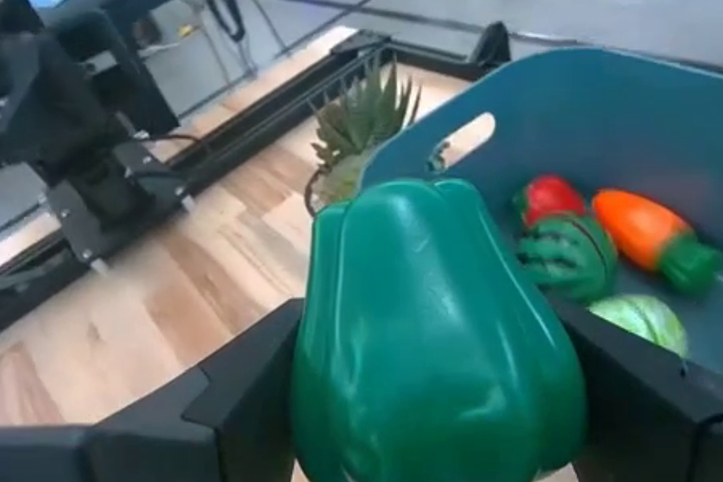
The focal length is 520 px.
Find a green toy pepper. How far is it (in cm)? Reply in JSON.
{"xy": [437, 343], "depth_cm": 7.0}
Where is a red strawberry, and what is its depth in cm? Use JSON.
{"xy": [550, 198], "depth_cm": 35.2}
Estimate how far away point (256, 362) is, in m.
0.08
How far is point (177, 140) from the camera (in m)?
0.64
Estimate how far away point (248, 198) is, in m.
0.53
